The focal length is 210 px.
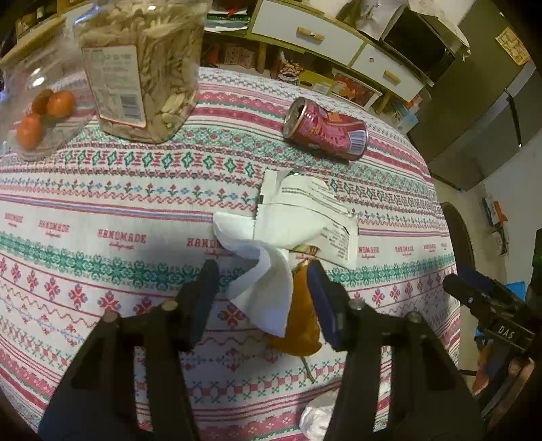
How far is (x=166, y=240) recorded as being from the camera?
13.0 centimetres

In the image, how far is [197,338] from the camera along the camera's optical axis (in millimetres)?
70

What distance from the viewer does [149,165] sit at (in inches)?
5.80

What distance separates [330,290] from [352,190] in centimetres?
14.8

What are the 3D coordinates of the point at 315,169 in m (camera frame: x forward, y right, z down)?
(0.202, 0.054, -0.044)

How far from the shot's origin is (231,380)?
10.3 cm

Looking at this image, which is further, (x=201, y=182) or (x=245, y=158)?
(x=245, y=158)

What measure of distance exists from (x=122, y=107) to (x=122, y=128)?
0.025 meters

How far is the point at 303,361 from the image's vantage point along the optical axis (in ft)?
0.408

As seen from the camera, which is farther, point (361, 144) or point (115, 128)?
point (361, 144)

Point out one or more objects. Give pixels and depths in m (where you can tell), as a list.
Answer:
- red drink can [327,131]: 0.181 m
- torn white wrapper [305,217]: 0.148 m
- white tissue [261,271]
- orange peel [301,326]: 0.117 m

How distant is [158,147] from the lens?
6.22 inches

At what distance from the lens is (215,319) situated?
0.119 metres

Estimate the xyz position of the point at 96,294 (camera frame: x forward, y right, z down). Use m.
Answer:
(0.099, -0.111, 0.055)

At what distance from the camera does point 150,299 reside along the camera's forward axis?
0.365 feet

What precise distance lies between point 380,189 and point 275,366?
22.1 cm

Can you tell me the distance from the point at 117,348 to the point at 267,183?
14.9 centimetres

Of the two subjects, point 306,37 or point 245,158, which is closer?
point 245,158
